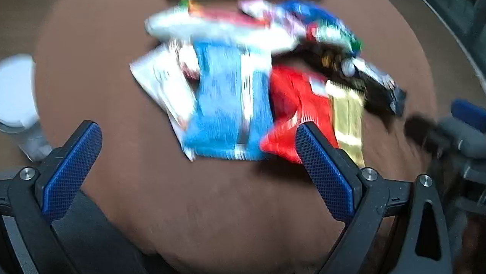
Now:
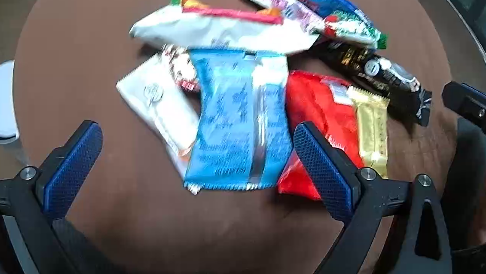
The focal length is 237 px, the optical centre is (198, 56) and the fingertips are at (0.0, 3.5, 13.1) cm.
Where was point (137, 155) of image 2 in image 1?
[143, 126]
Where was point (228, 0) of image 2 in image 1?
[227, 9]
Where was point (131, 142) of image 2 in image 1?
[139, 115]
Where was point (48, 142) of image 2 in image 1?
[63, 123]
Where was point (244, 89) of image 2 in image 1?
[235, 73]
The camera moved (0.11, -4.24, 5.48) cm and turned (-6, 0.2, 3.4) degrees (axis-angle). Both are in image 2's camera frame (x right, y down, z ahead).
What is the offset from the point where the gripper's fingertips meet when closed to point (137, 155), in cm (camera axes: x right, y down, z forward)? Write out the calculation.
Match in image 1: (143, 126)
Lens distortion: too large to triangulate
Depth ≈ 23.2 cm
Right of the camera ≈ -6.6 cm
Down from the camera ≈ 10.6 cm
Offset = (right, down, depth) − fingertips = (-6.6, 10.6, 23.2) − (0.0, 3.5, 13.1) = (-6.6, 7.1, 10.1) cm
Between the fingers? no
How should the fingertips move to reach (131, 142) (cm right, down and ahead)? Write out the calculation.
Match in image 1: (139, 115)
Lens distortion: small
Without the rotation = (139, 115) rotated by (6, -0.2, -3.4) degrees = (142, 93)
Disparity in y = 93 − 142 = -49 px
Pixels from centre = 93 − 56 = 37 px
Depth = (focal length × move down − pixels from centre × move ahead) ÷ disparity = (237 × (-4.24) − 37 × 5.48) ÷ (-49) = (-1004.88 − 202.76) ÷ (-49) = -1207.64 ÷ (-49) = 24.6 cm
Right of the camera ≈ -7.5 cm
Down from the camera ≈ 9.7 cm
Offset = (right, down, depth) − fingertips = (-7.5, 9.7, 24.6) − (0.0, 3.5, 13.1) = (-7.5, 6.2, 11.5) cm
Between the fingers? no
